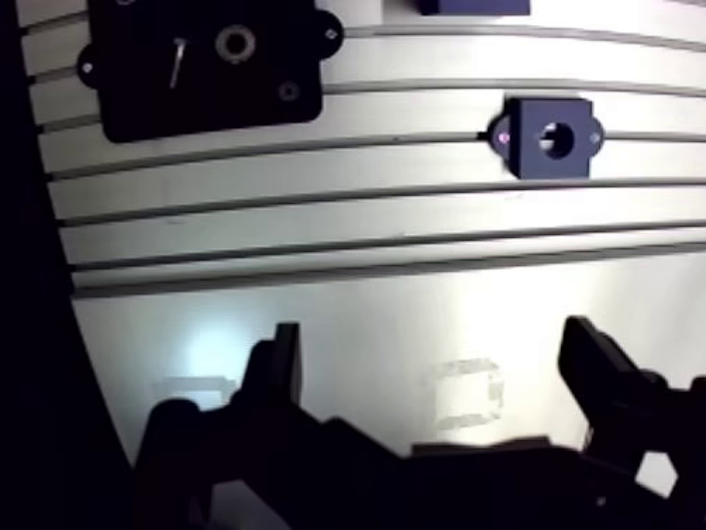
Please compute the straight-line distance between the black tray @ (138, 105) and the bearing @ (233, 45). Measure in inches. 4
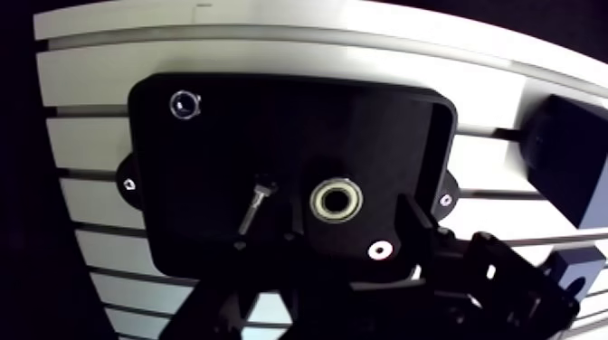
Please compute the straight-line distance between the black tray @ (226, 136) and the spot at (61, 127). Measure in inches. 5
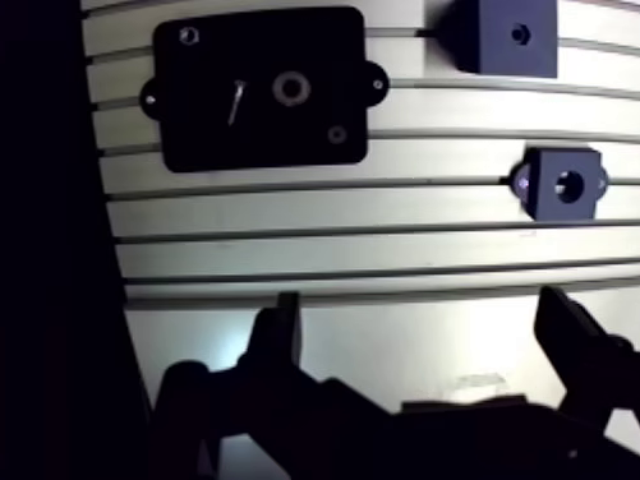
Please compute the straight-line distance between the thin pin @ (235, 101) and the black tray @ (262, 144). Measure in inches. 2
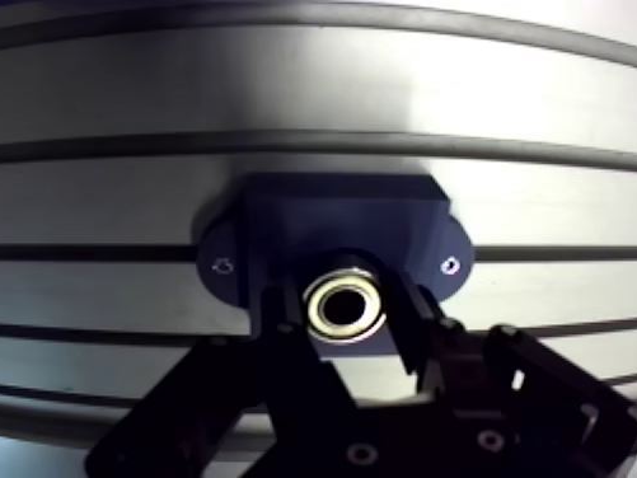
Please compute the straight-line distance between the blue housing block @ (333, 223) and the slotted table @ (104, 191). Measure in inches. 4
